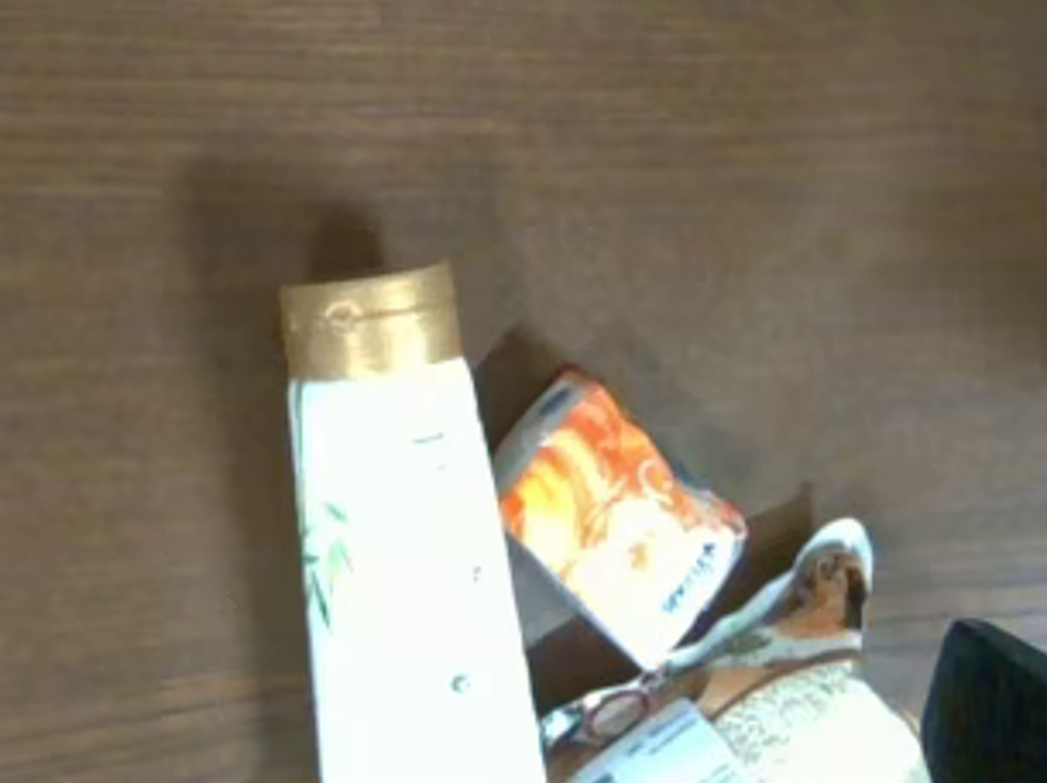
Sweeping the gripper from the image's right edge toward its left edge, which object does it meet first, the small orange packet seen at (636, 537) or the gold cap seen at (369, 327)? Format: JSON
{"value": "the small orange packet"}

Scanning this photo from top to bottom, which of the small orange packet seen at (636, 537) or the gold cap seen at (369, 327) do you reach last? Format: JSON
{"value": "the small orange packet"}

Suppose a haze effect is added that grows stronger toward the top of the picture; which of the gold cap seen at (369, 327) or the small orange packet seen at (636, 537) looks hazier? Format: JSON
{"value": "the gold cap"}

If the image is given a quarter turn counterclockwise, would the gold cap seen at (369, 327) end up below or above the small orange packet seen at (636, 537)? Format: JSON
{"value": "below"}

